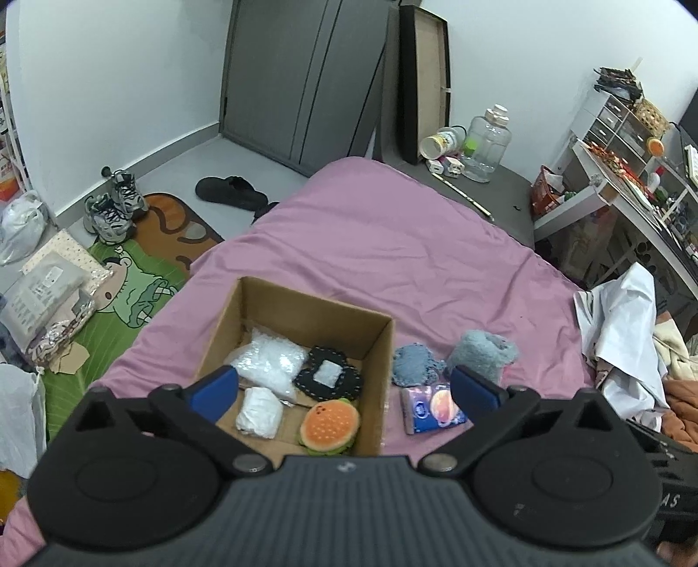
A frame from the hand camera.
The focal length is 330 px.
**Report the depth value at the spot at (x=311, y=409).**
Maybe 30.1 centimetres.

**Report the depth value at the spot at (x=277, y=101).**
Maybe 118.8 centimetres.

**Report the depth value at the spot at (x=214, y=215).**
Maybe 107.7 centimetres.

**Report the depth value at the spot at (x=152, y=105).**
Maybe 96.2 centimetres.

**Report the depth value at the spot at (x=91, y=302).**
Maybe 72.5 centimetres.

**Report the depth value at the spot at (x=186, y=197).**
Maybe 110.1 centimetres.

